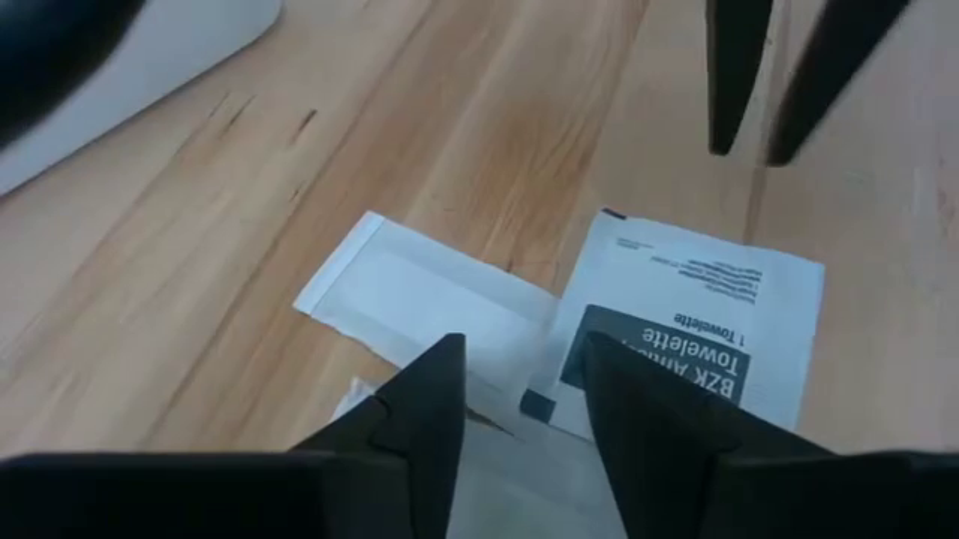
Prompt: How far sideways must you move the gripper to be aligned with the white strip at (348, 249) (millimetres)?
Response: Left 48 millimetres

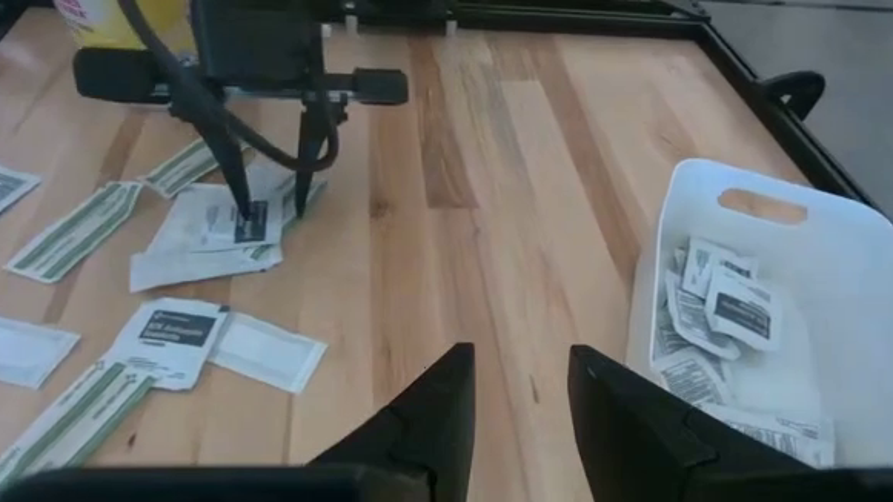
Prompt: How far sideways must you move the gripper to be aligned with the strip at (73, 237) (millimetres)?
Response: Left 272 millimetres

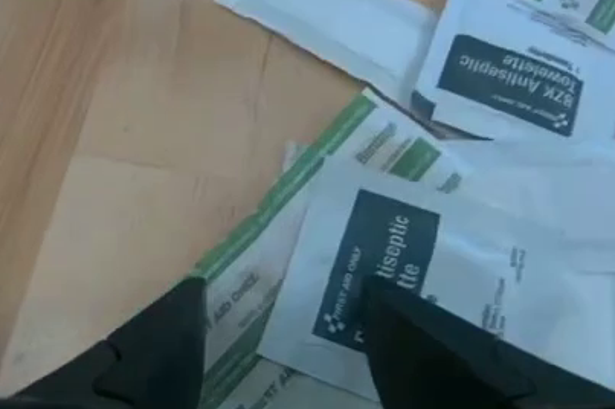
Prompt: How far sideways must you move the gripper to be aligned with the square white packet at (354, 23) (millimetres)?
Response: Right 23 millimetres

